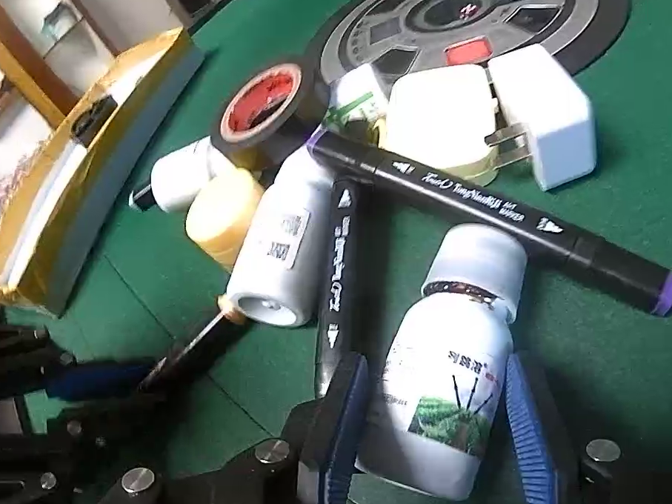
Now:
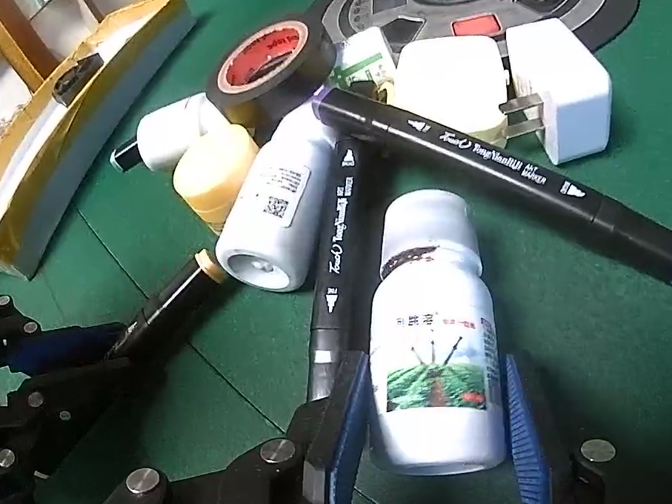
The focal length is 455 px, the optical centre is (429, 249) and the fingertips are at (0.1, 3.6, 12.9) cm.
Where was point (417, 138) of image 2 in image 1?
[402, 180]
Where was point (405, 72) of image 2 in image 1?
[395, 109]
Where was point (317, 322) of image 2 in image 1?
[320, 356]
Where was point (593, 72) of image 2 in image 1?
[573, 98]
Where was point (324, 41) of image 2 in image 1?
[317, 82]
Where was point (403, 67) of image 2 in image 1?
[394, 104]
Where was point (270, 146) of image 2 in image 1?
[273, 190]
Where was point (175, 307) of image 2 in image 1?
[200, 346]
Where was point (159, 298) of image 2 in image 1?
[185, 337]
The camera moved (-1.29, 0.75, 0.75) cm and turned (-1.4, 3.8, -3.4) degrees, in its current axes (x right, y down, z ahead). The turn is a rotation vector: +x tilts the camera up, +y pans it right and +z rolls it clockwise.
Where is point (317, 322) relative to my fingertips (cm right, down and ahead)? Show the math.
Match in image 1: (320, 356)
Lens distortion: small
With the camera's turn undone = (320, 356) rotated by (1.4, -3.8, 3.4) degrees = (282, 339)
Disparity in x = 282 - 317 = -35 px
Pixels from centre = 282 - 429 = -147 px
Depth = (focal length * move right - pixels from centre * move ahead) / disparity = (455 * (-1.29) - (-147) * 0.75) / (-35) = (-586.95 - (-110.25)) / (-35) = -476.7 / (-35) = 13.6 cm
Right of the camera = (x - centre x) * depth / focal length = (317 - 429) * 13.6 / 455 = -3.3 cm
Down from the camera = (y - centre y) * depth / focal length = (322 - 249) * 13.6 / 455 = 2.2 cm
Offset = (right, down, depth) - fingertips = (-3.3, 2.2, 13.6) - (0.1, 3.6, 12.9) = (-3.4, -1.4, 0.7) cm
Between the fingers? maybe
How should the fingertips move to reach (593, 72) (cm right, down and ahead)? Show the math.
Match in image 1: (573, 98)
Lens distortion: too large to triangulate
Depth by eye: about 14.3 cm
Right of the camera: about 5.7 cm
Down from the camera: about -6.2 cm
Offset = (right, down, depth) - fingertips = (5.7, -6.2, 14.3) - (0.1, 3.6, 12.9) = (5.6, -9.8, 1.4) cm
Between the fingers? no
